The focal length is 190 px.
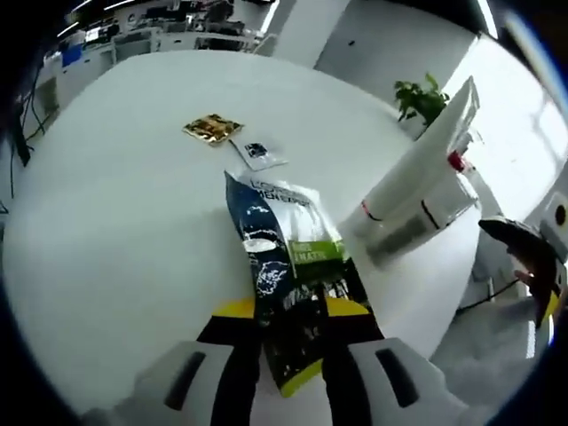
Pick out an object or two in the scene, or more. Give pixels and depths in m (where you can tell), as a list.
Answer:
- small gold packet (211, 129): 0.216 m
- red collar (457, 161)
- white round table (115, 213)
- potted plant (419, 96): 0.602 m
- dark sachet (288, 266): 0.112 m
- white tube (426, 160): 0.111 m

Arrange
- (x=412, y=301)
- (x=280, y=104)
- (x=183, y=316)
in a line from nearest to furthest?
(x=183, y=316)
(x=412, y=301)
(x=280, y=104)

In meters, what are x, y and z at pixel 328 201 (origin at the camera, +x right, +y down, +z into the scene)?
(0.046, -0.014, 0.210)

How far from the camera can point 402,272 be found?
0.19 metres

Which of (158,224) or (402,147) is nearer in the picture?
(158,224)

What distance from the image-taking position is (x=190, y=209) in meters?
0.14

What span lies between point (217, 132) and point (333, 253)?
0.651ft

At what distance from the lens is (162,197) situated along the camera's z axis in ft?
0.46

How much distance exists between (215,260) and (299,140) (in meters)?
0.21

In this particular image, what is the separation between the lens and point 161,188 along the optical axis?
0.14 meters

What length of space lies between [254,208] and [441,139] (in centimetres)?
14.4

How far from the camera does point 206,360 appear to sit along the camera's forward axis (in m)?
0.05

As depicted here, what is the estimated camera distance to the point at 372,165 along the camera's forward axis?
31.3cm

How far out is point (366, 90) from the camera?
2210 millimetres

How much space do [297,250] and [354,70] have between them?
10.699 ft

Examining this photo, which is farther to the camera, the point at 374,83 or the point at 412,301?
the point at 374,83

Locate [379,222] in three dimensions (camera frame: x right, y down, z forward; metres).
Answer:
(0.089, 0.009, 0.167)

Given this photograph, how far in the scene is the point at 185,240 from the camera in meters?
0.13
